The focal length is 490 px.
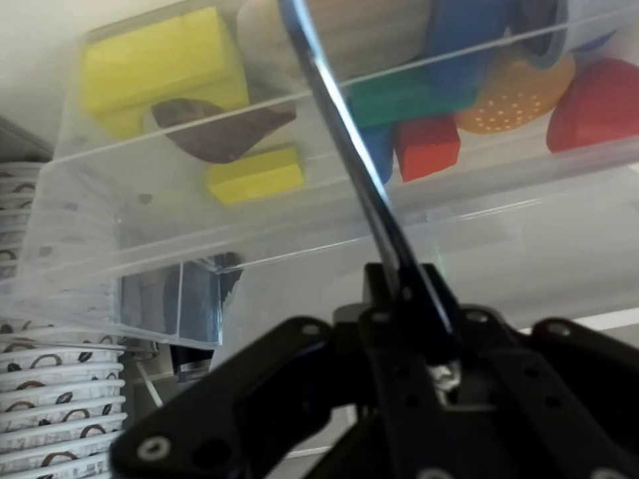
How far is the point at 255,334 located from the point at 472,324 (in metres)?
0.225

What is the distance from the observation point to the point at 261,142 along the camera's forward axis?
281mm

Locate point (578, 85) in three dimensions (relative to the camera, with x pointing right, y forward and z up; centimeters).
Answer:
(14.1, 27.0, 8.4)

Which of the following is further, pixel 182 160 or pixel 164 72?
pixel 182 160

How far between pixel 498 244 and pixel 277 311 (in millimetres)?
167

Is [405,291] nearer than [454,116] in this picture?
Yes

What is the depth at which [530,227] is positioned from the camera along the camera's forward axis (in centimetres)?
36.0

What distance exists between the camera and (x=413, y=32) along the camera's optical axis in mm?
215

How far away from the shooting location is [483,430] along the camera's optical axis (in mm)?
93

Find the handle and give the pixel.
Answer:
[341,120]

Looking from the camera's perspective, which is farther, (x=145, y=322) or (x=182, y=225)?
(x=182, y=225)

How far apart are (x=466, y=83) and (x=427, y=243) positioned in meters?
0.150

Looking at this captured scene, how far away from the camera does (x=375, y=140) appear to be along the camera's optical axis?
267 mm

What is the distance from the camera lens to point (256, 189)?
0.325 meters

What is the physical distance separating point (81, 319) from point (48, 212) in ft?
0.151

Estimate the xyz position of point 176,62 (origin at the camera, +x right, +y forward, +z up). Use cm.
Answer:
(-5.6, 19.1, 7.0)

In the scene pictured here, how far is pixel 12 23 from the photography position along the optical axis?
19.1cm

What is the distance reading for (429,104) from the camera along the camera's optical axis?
24.8cm
